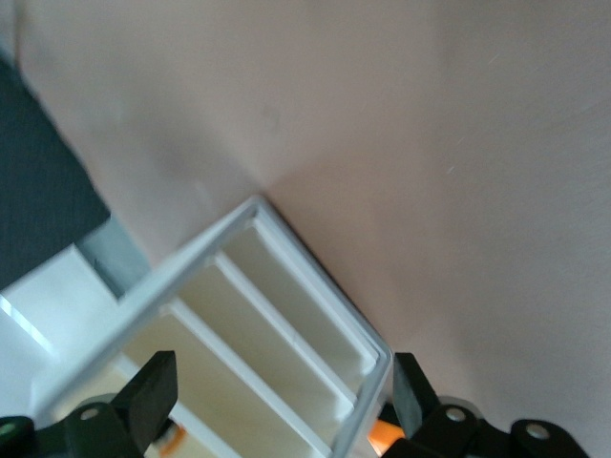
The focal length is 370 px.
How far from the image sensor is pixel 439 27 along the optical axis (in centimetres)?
23.4

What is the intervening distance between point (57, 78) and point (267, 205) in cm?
39.0

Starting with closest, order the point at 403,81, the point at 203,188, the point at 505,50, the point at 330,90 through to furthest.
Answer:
1. the point at 505,50
2. the point at 403,81
3. the point at 330,90
4. the point at 203,188

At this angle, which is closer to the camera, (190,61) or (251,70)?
(251,70)

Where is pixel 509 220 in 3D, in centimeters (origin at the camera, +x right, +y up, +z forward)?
(15.7, 1.0, 28.8)

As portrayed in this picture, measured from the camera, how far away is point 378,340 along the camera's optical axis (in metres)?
0.490

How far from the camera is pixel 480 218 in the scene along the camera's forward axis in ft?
0.990

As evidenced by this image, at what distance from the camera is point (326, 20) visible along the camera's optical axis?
0.271 m

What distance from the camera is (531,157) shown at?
0.251 metres

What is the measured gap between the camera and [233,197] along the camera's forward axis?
48.0cm

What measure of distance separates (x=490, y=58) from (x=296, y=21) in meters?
0.145

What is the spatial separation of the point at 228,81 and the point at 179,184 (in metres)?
0.218

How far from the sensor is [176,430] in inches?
13.88

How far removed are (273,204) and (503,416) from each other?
38.0 centimetres

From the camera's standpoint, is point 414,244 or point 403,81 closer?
point 403,81

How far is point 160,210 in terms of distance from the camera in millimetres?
618

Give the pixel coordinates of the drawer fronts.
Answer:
(258,325)

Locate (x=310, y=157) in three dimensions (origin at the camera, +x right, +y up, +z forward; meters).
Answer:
(0.002, 0.074, 0.364)
